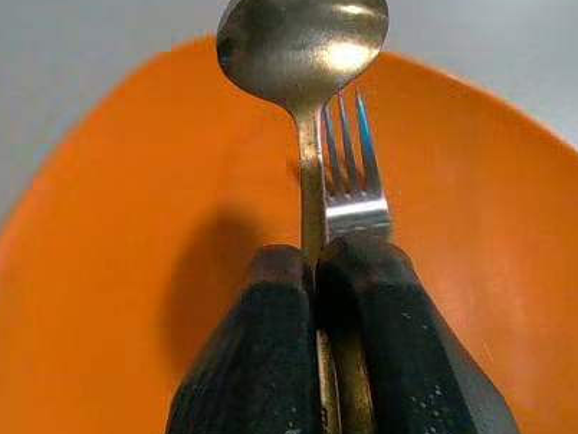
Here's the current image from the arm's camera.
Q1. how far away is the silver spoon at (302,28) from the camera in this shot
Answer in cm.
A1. 13.1 cm

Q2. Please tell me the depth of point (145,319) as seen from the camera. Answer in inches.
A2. 7.5 in

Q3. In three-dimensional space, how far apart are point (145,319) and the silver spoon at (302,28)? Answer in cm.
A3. 10.8 cm

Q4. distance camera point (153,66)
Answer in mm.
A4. 245 mm

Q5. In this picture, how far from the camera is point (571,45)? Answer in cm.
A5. 23.8 cm

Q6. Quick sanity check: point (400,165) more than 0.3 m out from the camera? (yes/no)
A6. No

